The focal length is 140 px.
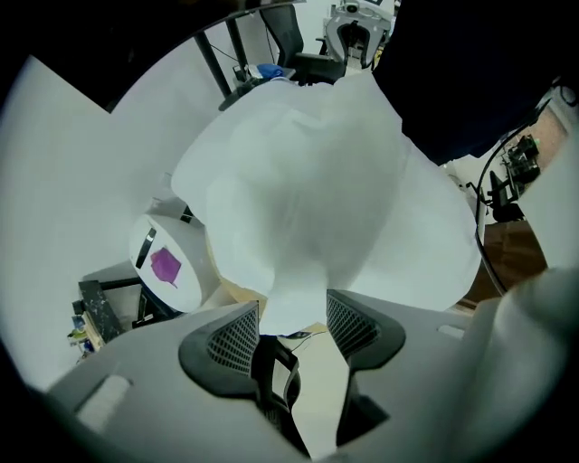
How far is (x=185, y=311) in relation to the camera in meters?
0.552

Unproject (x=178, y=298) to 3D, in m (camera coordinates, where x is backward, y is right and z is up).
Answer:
(-0.553, -0.602, -0.382)

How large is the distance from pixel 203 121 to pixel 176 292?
1103mm

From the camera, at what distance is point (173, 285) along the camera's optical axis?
0.555 m

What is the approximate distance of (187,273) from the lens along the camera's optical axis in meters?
0.573

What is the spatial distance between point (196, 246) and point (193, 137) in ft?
2.461

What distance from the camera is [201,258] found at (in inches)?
27.11

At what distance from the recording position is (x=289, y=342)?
913 millimetres

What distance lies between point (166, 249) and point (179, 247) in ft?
0.289

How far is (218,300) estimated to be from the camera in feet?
3.179

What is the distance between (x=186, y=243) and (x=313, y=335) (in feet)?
3.670

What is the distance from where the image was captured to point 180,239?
2.052 ft

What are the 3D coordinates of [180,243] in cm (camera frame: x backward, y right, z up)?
(-60.2, -58.8, -8.8)

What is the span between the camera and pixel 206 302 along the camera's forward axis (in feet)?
3.148

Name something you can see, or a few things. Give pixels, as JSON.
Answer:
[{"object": "cloth", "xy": [308, 180]}]
